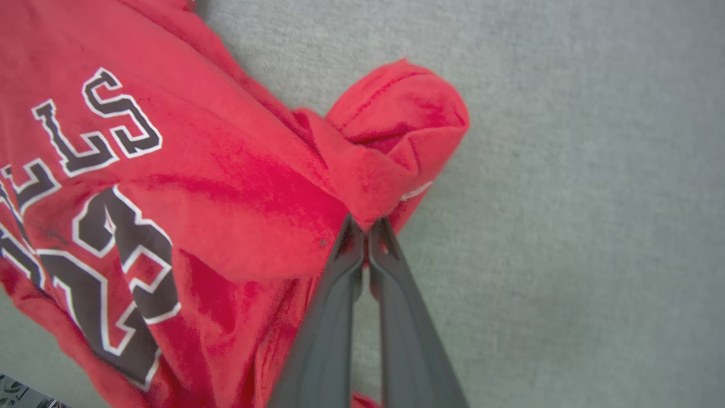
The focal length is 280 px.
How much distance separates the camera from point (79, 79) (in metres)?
0.151

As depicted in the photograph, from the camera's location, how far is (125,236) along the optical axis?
136 mm

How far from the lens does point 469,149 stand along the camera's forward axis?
14.1cm

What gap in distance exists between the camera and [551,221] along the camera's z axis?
137mm

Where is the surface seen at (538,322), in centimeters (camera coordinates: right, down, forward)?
(9.0, 6.1, 13.6)

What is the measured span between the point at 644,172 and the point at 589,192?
3.2cm

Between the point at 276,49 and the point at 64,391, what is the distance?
0.247 metres

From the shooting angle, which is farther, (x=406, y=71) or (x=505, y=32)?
(x=505, y=32)

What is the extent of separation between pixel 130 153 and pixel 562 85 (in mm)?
232

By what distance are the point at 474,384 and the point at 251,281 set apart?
123mm

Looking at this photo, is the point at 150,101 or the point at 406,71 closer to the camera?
the point at 406,71

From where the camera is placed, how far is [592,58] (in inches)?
5.53

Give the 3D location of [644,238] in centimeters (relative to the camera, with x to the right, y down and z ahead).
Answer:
(14.5, 1.9, 13.4)

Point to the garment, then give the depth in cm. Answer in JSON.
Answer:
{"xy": [226, 187], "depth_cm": 13.8}

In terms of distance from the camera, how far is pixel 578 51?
0.141 m

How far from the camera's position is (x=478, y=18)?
14.5cm

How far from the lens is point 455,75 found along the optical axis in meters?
0.143
